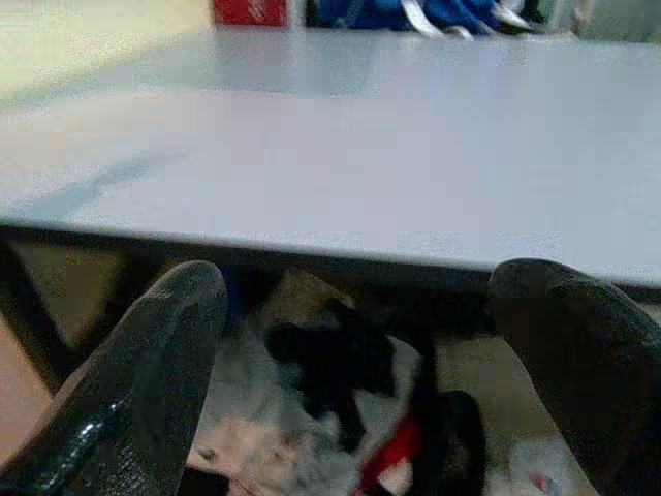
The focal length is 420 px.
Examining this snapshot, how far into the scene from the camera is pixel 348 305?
2.498 ft

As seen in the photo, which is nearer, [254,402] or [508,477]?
[254,402]

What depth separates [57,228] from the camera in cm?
22.1

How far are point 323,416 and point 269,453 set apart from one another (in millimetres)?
85

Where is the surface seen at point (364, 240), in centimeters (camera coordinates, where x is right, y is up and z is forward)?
(1.7, 0.1, 20.9)

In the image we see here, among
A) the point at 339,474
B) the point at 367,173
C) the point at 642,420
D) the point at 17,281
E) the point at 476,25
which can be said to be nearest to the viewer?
the point at 642,420

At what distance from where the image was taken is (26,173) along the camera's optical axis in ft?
0.882

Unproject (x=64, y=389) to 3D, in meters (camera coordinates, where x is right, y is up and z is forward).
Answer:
(-0.038, -0.021, 0.058)

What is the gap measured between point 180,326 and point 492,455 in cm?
83.9

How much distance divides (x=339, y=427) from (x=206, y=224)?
0.441 meters

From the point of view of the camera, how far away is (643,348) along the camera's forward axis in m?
0.061

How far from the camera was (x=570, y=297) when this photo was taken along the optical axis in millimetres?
74

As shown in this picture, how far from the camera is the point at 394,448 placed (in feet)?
1.922

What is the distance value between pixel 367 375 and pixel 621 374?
0.596m

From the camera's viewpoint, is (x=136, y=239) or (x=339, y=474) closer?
(x=136, y=239)

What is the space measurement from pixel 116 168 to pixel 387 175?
180 mm

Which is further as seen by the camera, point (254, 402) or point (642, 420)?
point (254, 402)

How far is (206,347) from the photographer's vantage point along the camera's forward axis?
8.4 centimetres

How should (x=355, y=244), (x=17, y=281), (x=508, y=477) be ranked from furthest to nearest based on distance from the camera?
(x=508, y=477) → (x=17, y=281) → (x=355, y=244)

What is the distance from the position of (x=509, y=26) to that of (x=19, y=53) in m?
0.862

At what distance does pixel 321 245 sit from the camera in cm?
20.6

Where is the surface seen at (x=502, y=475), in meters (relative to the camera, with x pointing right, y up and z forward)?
(0.298, -0.405, 0.710)

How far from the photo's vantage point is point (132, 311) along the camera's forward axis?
7.2cm
